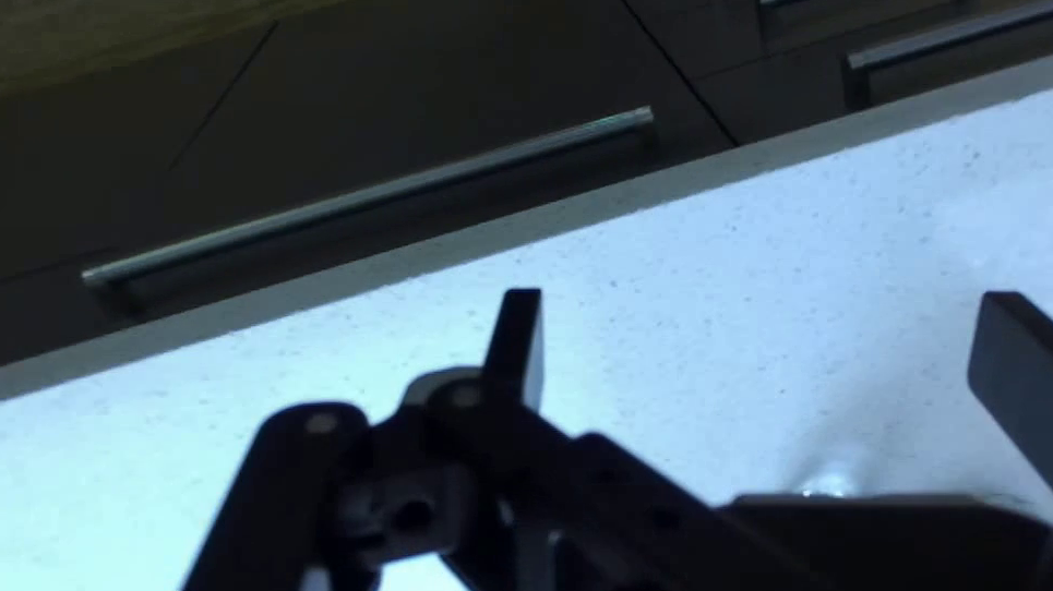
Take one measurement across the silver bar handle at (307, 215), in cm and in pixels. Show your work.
True size ~ 33.4 cm
Edges: (84, 282), (653, 113)
Size in pixels = sqrt((653 - 84)**2 + (282 - 113)**2) = 594 px
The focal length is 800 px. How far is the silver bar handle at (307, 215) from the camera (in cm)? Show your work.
Depth = focal length * true size / size in pixels = 800 * 33.4 / 594 = 45.0 cm
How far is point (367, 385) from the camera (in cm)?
42.5
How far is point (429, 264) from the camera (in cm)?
40.5
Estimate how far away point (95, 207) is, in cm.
61.9
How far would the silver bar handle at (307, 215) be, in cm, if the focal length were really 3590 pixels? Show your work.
Depth = focal length * true size / size in pixels = 3590 * 33.4 / 594 = 201.9 cm
